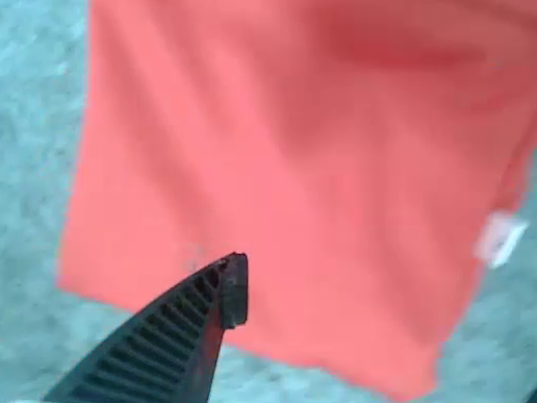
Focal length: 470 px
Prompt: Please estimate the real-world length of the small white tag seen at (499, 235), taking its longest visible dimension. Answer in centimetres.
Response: 2.2

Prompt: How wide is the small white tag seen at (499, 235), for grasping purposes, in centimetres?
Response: 1.4

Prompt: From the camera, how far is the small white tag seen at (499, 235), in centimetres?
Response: 18.4

